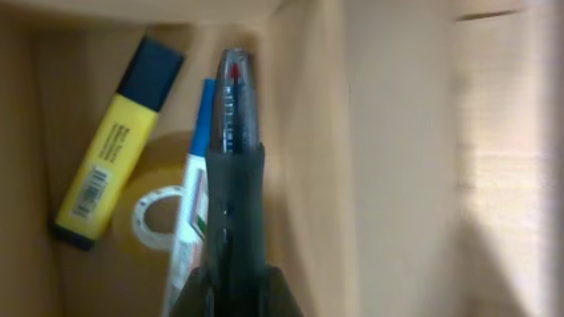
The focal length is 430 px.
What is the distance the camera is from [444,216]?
23.6 centimetres

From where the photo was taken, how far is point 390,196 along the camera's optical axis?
0.18 m

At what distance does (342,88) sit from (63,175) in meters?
0.16

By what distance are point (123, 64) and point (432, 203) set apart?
0.17m

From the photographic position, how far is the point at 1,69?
17.7 cm

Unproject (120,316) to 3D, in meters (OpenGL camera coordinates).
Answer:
(-0.091, -0.089, -0.241)

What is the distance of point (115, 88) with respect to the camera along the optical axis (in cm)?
22.5

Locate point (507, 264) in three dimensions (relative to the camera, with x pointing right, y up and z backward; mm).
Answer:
(123, -58, -255)

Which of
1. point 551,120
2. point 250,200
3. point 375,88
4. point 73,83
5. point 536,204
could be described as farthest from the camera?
point 551,120

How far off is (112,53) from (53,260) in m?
0.12

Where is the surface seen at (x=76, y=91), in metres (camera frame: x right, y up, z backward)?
(-0.111, 0.036, -0.220)

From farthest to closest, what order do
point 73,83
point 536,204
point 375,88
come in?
point 536,204, point 73,83, point 375,88

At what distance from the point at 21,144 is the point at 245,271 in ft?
0.54

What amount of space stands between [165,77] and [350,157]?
115mm

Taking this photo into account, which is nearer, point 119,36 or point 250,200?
point 250,200

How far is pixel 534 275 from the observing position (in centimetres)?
25.0

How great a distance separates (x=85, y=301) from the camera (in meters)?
0.24

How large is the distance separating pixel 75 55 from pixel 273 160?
4.79 inches

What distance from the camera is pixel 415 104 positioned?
0.662 ft

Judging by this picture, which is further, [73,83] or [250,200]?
[73,83]

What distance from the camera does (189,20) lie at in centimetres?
21.6

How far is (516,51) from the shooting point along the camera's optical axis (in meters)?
0.23

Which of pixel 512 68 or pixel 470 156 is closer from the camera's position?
pixel 512 68
